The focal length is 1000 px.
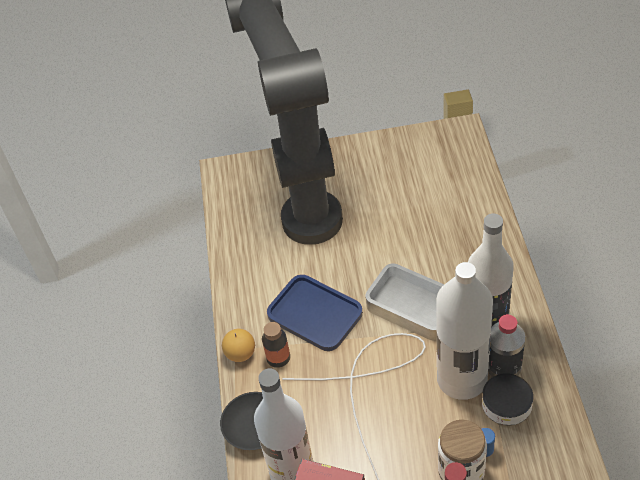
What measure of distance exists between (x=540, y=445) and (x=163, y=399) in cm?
144.9

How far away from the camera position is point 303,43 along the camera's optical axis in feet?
12.41

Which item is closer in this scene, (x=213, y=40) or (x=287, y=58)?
(x=287, y=58)

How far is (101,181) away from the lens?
3.42 m

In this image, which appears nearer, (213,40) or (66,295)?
(66,295)

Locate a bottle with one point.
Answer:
(463, 334)

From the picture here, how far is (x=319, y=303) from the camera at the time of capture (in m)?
1.87

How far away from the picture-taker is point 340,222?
197.5 cm

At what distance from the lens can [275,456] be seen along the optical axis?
1542 mm

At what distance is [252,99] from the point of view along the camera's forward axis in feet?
11.85

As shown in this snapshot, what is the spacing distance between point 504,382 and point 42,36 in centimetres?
287.0

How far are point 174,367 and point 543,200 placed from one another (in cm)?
127.3

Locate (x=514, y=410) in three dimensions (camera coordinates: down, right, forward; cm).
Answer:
(28.4, 32.4, 165.8)

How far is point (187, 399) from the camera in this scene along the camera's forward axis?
9.318ft

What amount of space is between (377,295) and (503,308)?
264 mm

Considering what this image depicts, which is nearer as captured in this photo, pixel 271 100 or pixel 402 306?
pixel 271 100

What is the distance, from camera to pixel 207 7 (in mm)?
3978

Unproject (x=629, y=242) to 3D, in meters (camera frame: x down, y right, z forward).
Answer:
(0.008, 0.946, 3.047)
